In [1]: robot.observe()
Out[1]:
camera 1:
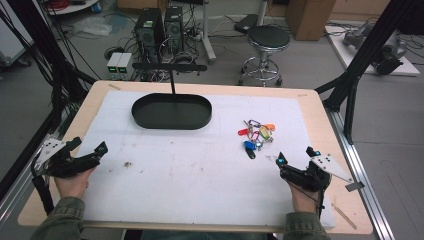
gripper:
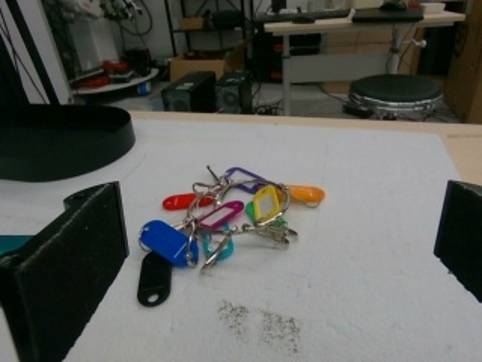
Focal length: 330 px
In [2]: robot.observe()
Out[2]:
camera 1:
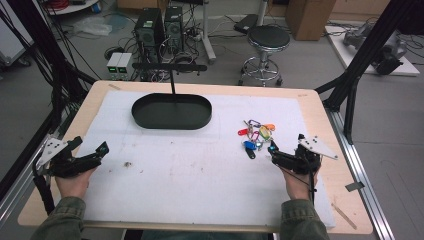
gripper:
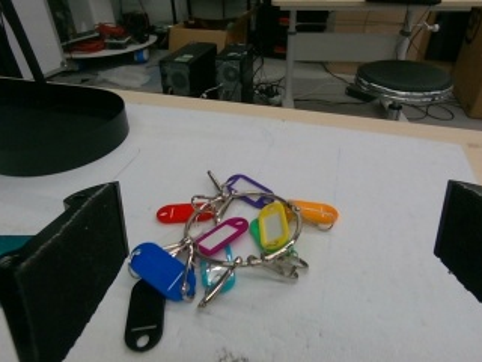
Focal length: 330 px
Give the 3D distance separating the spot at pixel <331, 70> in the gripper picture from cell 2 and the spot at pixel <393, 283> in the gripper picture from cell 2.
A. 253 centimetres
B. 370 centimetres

A.

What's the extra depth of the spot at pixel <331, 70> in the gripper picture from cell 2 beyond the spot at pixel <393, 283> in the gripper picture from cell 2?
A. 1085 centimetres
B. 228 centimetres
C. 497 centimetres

B.

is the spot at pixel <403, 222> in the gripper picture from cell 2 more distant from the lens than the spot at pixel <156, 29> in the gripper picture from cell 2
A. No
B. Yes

A.

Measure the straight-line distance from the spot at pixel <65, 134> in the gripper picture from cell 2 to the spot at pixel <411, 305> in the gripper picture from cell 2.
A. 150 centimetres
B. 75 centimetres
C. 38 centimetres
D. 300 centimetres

C.

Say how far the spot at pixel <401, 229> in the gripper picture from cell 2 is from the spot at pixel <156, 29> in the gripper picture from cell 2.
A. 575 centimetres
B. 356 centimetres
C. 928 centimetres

B.

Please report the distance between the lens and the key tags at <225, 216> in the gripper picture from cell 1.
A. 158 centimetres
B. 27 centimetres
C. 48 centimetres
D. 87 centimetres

B.

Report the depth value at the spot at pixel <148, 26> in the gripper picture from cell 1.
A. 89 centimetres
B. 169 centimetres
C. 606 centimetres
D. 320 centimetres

D.

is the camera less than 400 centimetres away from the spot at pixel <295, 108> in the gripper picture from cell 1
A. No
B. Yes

B.

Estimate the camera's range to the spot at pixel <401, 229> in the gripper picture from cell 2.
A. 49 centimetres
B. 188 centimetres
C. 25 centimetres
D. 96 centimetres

C.

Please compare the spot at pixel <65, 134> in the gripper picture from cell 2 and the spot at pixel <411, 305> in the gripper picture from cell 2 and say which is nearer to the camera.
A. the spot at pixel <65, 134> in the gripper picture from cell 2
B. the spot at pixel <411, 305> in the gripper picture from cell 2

B.

